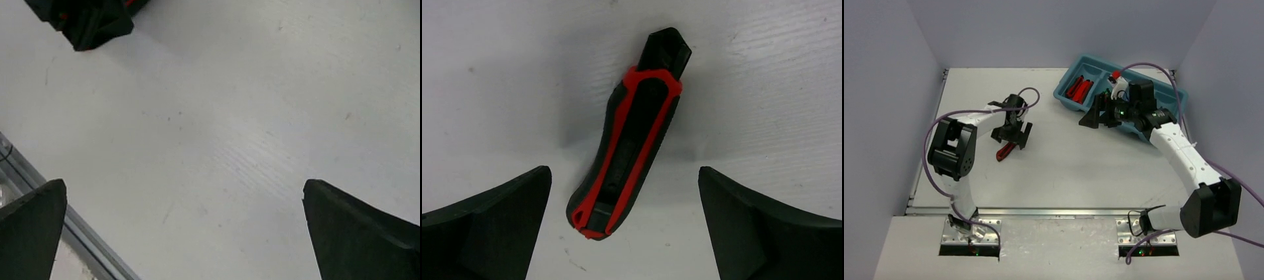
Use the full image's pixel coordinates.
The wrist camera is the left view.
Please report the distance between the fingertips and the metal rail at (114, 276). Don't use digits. thirty-six centimetres
